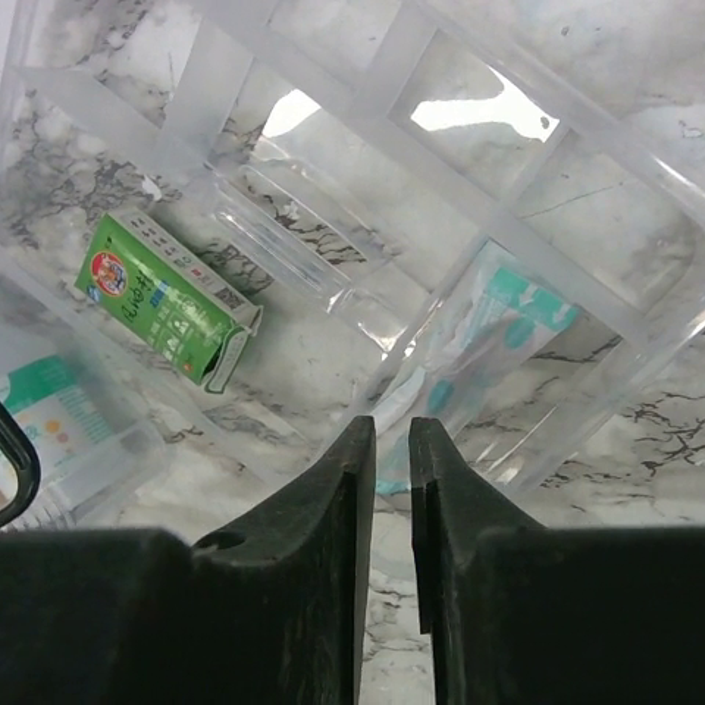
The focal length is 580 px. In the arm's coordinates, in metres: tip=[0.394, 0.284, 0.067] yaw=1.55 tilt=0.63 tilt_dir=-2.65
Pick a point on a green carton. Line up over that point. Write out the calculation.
Green carton: at (160, 300)
Where the gripper would land: (430, 383)
Error right in the image ≈ -0.089 m
Error up in the image ≈ 0.020 m
Image right, in the arm's axes = (cos(yaw), sin(yaw)) = (cos(1.55), sin(1.55)) = (0.021, 1.000)
Image up, in the arm's axes = (-sin(yaw), cos(yaw)) = (-1.000, 0.021)
Move = error right × image right + error up × image up = -0.089 × (0.021, 1.000) + 0.020 × (-1.000, 0.021) = (-0.022, -0.089) m
Goal = tip + move = (0.394, 0.284) + (-0.022, -0.089) = (0.372, 0.195) m
Distance to move = √((-0.022)² + (-0.089)²) = 0.092 m
Already lined up (within 0.02 m)? 0.092 ≥ 0.02, so no
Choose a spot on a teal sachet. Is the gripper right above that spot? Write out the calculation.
Teal sachet: at (498, 331)
Where the gripper would land: (430, 383)
Error right in the image ≈ 0.020 m
Error up in the image ≈ 0.017 m
Image right, in the arm's axes = (cos(yaw), sin(yaw)) = (cos(1.55), sin(1.55)) = (0.021, 1.000)
Image up, in the arm's axes = (-sin(yaw), cos(yaw)) = (-1.000, 0.021)
Move = error right × image right + error up × image up = 0.020 × (0.021, 1.000) + 0.017 × (-1.000, 0.021) = (-0.017, 0.020) m
Goal = tip + move = (0.394, 0.284) + (-0.017, 0.020) = (0.377, 0.304) m
Distance to move = √((-0.017)² + 0.020²) = 0.026 m
Lined up (within 0.02 m)? 0.026 ≥ 0.02, so no
